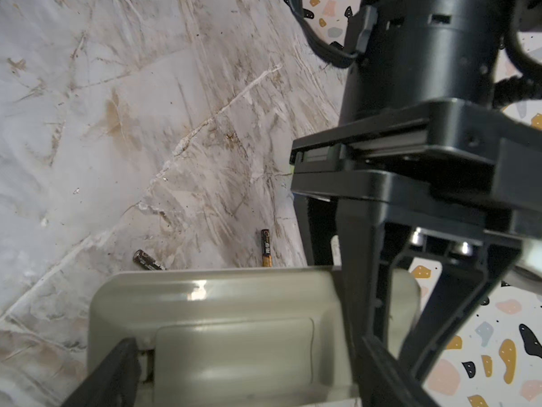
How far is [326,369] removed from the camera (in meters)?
0.124

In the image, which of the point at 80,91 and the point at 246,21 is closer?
the point at 80,91

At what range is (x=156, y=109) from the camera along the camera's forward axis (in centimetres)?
30.0

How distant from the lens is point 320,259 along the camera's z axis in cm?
14.6

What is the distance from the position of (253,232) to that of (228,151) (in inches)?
3.88

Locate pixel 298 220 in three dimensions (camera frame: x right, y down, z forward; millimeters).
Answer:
(13, 7, 150)

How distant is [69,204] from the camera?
224mm

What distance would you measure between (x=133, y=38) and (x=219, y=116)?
0.403 feet

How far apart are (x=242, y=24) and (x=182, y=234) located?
328 millimetres

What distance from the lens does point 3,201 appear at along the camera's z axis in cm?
19.3

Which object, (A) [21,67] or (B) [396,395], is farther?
(A) [21,67]

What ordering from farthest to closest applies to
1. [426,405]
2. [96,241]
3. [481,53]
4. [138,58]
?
1. [138,58]
2. [96,241]
3. [481,53]
4. [426,405]

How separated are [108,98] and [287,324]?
0.819 ft

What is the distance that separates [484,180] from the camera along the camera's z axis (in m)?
0.093

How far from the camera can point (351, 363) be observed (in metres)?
0.127

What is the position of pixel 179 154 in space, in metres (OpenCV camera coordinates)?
(-0.098, -0.049, 0.312)

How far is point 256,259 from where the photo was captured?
0.373 meters

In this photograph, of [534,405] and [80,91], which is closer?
[80,91]

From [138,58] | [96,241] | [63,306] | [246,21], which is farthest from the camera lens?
[246,21]

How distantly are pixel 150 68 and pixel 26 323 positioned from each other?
9.35 inches

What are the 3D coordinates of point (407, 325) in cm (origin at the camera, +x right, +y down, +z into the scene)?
(5.6, 4.7, 13.4)

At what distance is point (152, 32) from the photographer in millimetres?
314

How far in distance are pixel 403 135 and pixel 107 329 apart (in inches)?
4.36
